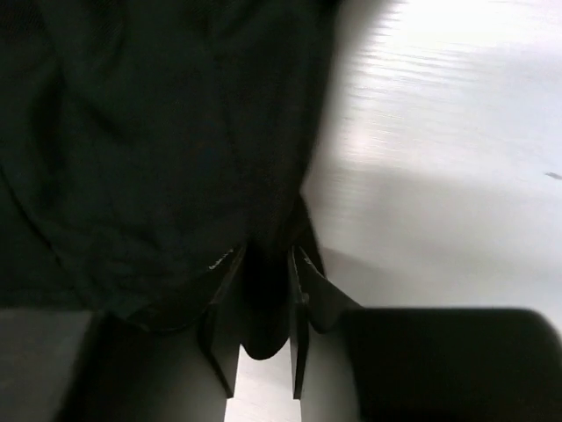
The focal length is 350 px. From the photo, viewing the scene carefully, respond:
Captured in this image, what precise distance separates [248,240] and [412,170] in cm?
7.9

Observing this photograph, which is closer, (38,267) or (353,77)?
(353,77)

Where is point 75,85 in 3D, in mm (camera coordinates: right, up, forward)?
(-98, 62, 161)

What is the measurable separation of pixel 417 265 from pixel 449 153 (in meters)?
0.053

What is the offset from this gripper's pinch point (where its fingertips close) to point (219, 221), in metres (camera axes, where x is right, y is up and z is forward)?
(-0.023, 0.014, 0.017)

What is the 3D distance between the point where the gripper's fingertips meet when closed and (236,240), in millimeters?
24

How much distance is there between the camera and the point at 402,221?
15.9cm

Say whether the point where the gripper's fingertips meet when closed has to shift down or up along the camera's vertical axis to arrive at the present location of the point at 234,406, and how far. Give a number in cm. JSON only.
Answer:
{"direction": "down", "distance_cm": 10.3}

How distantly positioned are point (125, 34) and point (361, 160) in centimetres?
11.8

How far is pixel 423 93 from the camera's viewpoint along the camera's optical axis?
0.470ft

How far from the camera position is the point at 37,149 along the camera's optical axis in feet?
0.579

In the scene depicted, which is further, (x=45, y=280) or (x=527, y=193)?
(x=45, y=280)

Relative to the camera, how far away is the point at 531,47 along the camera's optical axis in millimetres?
129

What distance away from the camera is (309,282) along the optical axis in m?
0.100

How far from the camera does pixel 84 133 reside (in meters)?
0.170

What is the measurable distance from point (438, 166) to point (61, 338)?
0.493 ft

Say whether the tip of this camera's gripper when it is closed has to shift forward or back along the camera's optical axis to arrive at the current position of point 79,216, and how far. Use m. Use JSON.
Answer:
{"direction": "forward", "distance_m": 0.036}

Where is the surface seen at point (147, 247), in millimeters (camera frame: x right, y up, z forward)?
(-71, -17, 181)

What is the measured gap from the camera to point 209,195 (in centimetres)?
16.4

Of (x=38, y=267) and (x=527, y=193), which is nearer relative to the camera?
(x=527, y=193)

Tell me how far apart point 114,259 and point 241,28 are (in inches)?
5.36

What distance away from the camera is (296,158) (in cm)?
14.3

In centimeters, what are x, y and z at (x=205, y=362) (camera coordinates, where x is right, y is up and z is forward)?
(-1.6, -3.0, 7.0)

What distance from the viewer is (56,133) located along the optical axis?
0.570 ft

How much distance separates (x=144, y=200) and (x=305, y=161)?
0.277 feet
